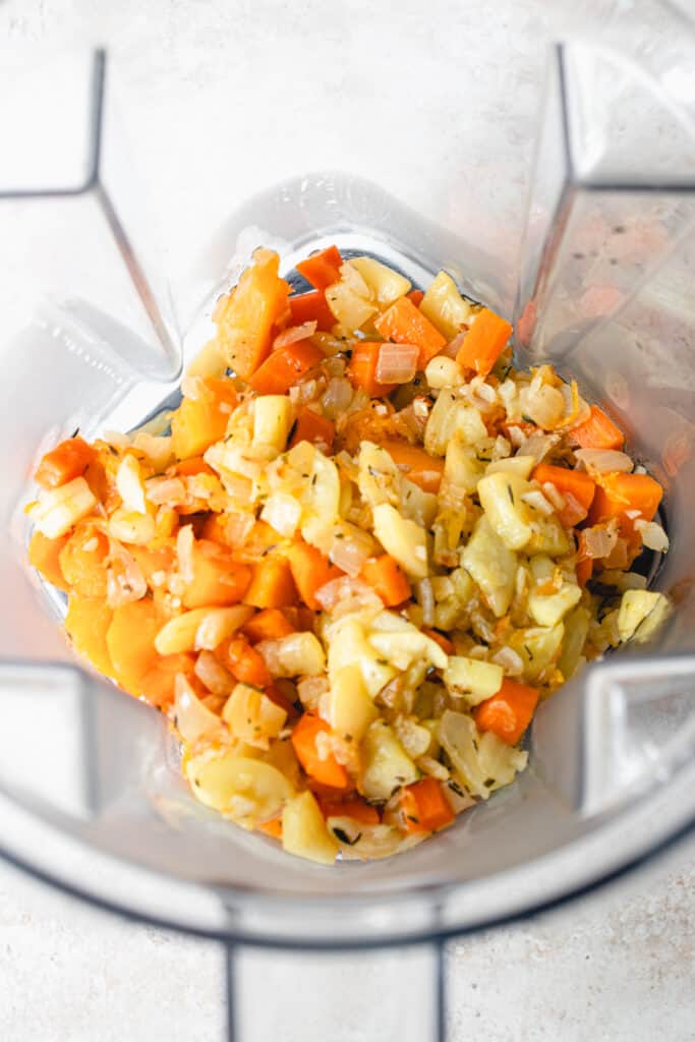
For this photo, is the diced potato at (237, 787) or the chopped vegetable at (410, 330) closer to the camera? The diced potato.
is the diced potato at (237, 787) thinner than 2.5 centimeters across
Answer yes or no. Yes.
What's the camera's distance to the chopped onion at (191, 711)? 30.3 centimeters.
Need the chopped vegetable at (410, 330)'s length. 1.5 centimeters.
Need the diced potato at (237, 787)'s length. 2.0 centimeters.
